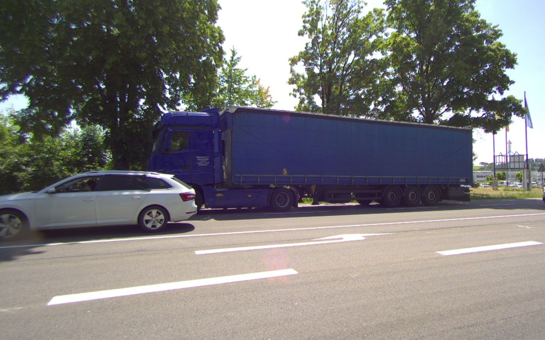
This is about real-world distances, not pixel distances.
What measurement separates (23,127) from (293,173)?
13840 millimetres

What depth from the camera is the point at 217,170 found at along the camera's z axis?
11.9 m

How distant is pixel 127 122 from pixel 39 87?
12.5 ft

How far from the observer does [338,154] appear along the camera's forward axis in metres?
13.9

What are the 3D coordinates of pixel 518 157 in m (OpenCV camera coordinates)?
(29.86, -1.48, 36.89)

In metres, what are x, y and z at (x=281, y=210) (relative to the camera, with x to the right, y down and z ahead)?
(0.38, 1.53, 12.42)

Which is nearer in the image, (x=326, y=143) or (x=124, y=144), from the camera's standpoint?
(x=326, y=143)

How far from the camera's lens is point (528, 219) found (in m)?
9.87

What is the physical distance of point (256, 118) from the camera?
1248 cm

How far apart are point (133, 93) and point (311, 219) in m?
11.0

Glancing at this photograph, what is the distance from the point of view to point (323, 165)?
534 inches

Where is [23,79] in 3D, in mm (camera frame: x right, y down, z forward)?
(-10689, -3744, 14005)

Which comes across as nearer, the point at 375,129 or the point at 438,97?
the point at 375,129

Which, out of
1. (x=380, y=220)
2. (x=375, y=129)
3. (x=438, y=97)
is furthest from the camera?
(x=438, y=97)

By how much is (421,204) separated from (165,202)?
39.1ft

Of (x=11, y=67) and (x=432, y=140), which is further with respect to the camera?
(x=432, y=140)

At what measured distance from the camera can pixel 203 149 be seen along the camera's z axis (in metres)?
11.8

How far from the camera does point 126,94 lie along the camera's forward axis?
15793mm

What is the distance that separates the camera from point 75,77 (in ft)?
49.2

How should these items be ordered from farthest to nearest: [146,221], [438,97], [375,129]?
1. [438,97]
2. [375,129]
3. [146,221]

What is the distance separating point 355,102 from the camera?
920 inches

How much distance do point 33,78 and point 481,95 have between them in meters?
26.6

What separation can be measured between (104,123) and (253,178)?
331 inches
